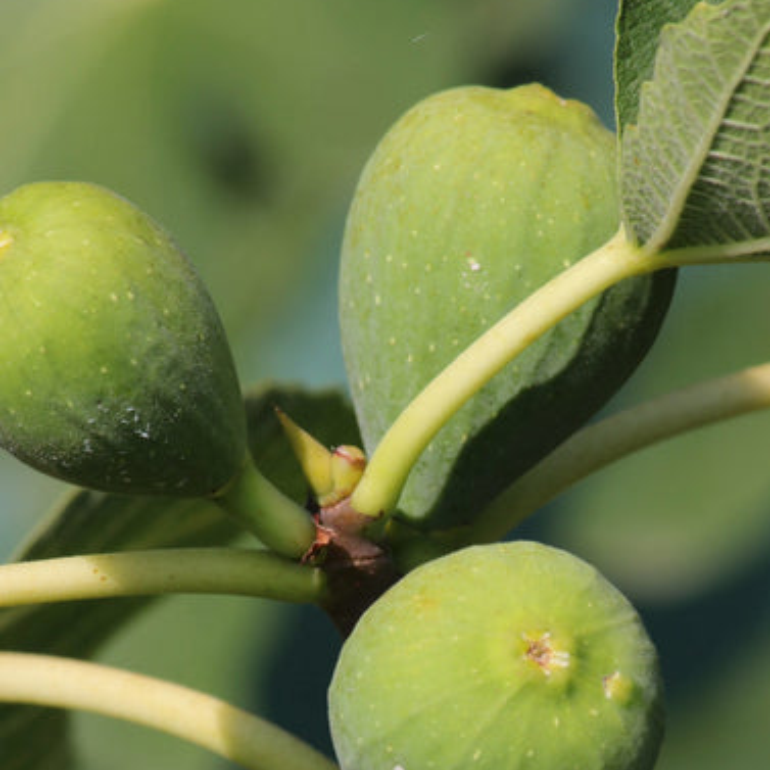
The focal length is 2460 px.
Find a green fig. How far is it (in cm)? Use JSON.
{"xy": [478, 266], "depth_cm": 31.2}
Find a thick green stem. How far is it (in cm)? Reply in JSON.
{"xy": [683, 421], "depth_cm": 33.1}
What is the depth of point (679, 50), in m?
0.287
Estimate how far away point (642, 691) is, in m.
0.282
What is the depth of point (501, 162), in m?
0.313
